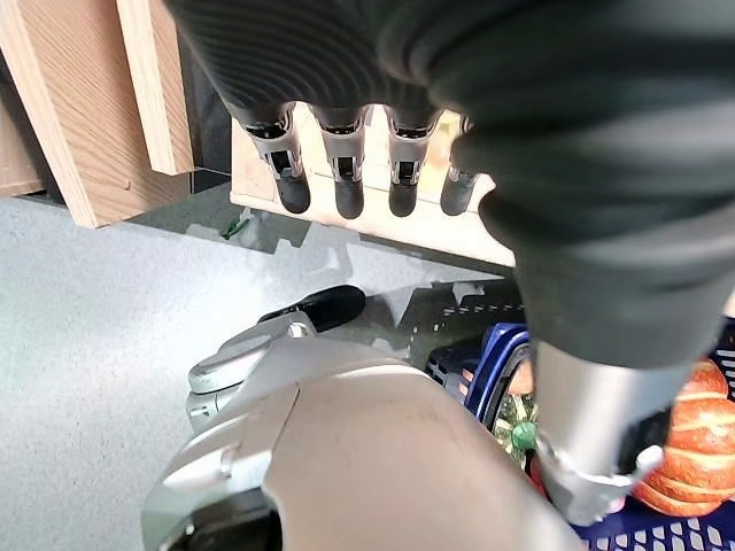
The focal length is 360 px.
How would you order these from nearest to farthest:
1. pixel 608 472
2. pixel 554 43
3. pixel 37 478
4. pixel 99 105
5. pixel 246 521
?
pixel 554 43
pixel 608 472
pixel 246 521
pixel 99 105
pixel 37 478

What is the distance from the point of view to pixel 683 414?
391 millimetres

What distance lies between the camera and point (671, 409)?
68 millimetres

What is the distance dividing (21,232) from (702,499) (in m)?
0.99

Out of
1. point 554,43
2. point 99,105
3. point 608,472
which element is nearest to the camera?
point 554,43

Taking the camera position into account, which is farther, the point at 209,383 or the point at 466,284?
the point at 466,284

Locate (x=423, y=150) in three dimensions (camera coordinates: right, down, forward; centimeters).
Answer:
(1.9, -5.6, 13.8)

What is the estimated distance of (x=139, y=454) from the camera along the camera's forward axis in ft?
2.02

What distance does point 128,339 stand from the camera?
605 mm

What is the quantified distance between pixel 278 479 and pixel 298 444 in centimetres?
1.4

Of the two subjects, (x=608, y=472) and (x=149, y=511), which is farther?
(x=149, y=511)

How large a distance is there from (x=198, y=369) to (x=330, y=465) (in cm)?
19.3

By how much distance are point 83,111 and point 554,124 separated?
0.23 metres

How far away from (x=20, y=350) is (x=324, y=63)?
2.535ft

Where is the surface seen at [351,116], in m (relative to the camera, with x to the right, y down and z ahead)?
(-0.006, -0.054, 0.108)

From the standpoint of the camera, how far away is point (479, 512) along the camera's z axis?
0.301 ft

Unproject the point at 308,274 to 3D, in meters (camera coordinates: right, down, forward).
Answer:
(-0.115, -0.038, 0.640)

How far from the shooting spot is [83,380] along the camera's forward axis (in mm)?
599

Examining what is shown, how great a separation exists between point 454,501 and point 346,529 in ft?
0.09

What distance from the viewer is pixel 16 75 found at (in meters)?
0.15

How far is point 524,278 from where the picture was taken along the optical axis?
0.06 metres

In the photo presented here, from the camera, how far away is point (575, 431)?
7.5 centimetres

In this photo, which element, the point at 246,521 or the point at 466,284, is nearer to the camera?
the point at 246,521
